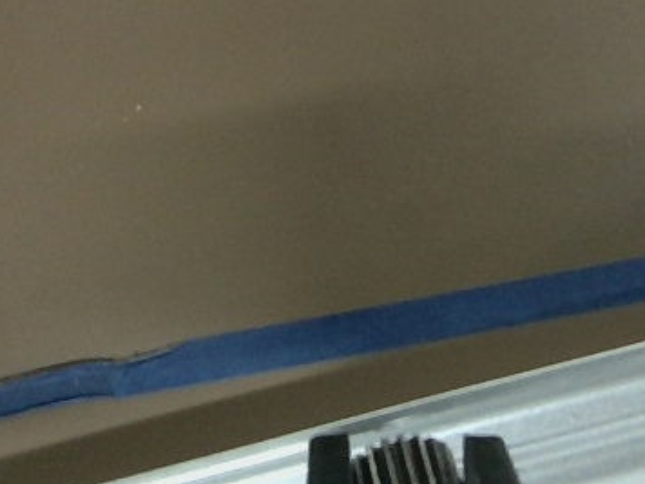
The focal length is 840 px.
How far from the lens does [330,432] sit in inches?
6.75

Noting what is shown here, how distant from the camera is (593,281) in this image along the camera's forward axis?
7.48 inches

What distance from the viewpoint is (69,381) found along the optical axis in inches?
7.56

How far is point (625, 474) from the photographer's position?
0.184m

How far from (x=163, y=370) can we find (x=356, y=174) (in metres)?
0.062

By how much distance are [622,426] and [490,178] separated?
0.061m

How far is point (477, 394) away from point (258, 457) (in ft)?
0.159

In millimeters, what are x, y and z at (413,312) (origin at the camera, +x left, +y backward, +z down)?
(-21, -191, 16)

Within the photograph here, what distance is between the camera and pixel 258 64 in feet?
0.646

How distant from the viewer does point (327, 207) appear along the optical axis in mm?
193

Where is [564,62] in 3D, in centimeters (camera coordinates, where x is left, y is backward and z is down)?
(-5.7, -19.4, -4.2)

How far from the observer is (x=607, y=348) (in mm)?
189

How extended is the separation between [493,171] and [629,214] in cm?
3.2

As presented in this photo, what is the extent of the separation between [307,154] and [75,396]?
0.075 meters

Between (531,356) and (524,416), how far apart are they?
0.52 inches

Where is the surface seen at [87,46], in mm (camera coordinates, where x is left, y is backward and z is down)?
(56, -199, -46)

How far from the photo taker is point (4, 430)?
0.628 ft

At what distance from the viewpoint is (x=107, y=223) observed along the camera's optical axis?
0.195 m
